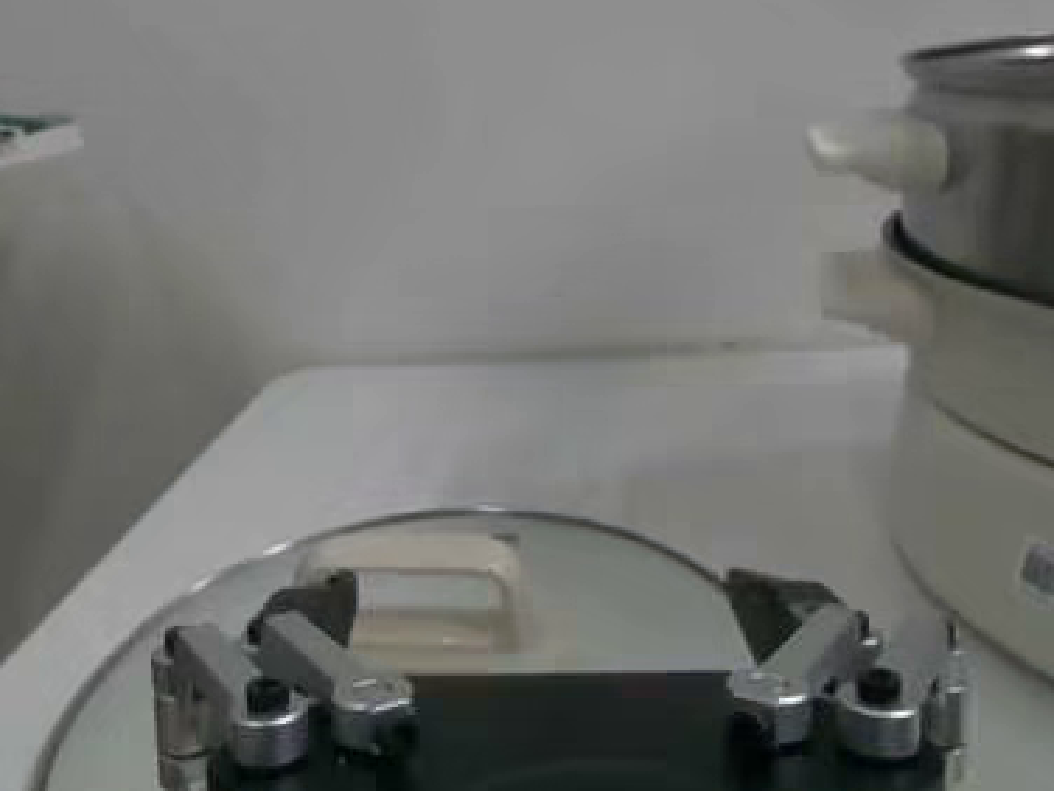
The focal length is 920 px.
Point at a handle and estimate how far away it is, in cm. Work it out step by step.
Position in the image: (884, 144)
Edge pixels: (810, 129), (949, 164)
Size in pixels = sqrt((949 - 810)^2 + (164 - 129)^2) = 143 px
Real size: about 5.3 cm
Depth = focal length * real size / size in pixels = 920 * 5.3 / 143 = 34.1 cm
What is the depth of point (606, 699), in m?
0.161
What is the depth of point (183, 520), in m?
0.514
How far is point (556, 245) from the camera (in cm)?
69.4
